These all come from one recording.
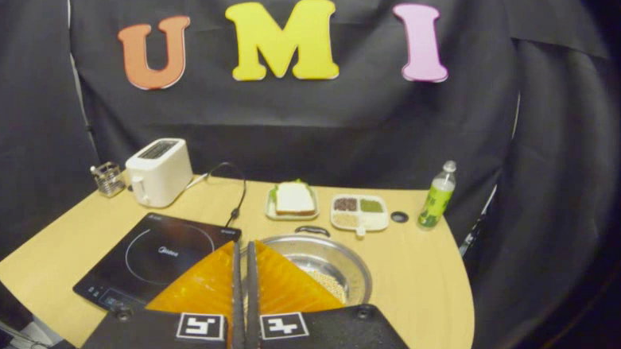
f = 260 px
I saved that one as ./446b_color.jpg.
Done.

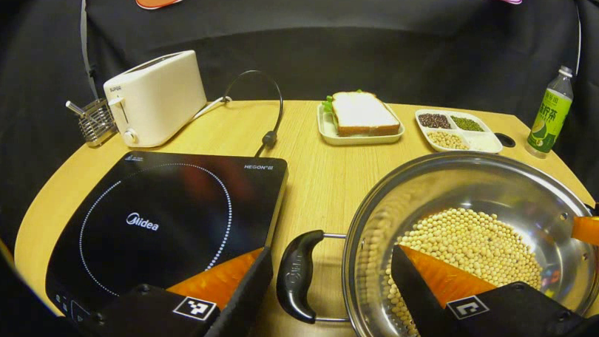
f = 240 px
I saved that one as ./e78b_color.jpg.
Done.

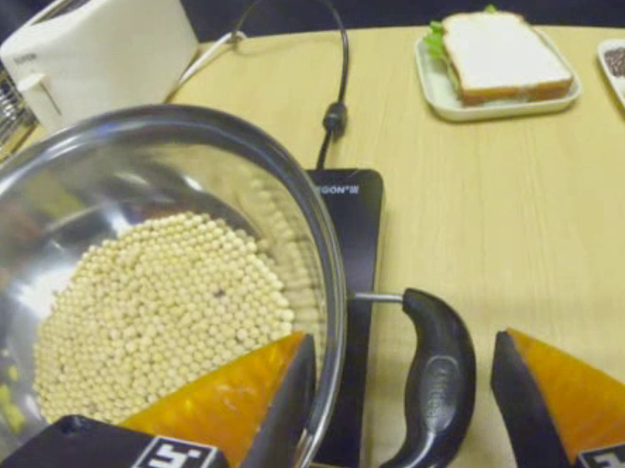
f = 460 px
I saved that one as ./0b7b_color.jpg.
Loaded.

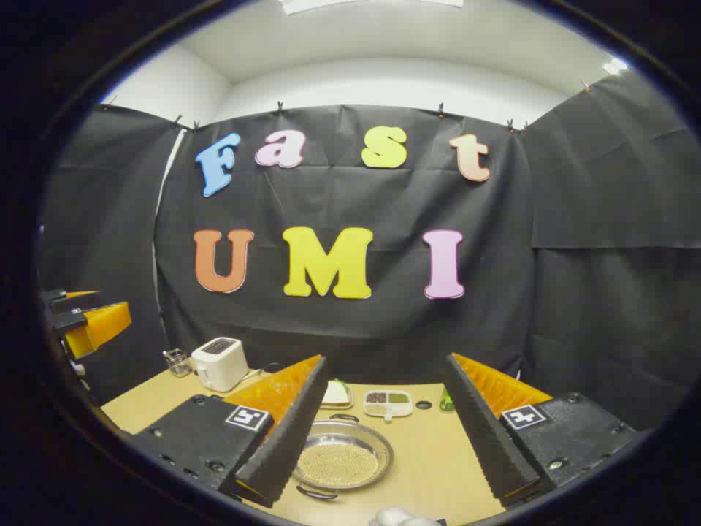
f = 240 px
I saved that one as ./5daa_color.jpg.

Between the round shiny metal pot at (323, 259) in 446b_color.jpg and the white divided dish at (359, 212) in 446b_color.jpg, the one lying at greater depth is the white divided dish.
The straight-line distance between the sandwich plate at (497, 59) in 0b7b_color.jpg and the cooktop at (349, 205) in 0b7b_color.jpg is 23cm.
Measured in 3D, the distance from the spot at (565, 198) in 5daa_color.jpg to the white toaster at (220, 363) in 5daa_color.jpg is 146cm.
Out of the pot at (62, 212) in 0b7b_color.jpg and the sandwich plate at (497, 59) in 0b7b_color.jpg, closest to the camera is the pot.
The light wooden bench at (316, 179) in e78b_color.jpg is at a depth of 30cm.
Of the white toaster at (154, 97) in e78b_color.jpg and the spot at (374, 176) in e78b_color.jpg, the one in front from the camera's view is the spot at (374, 176) in e78b_color.jpg.
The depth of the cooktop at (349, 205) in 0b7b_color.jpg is 28cm.
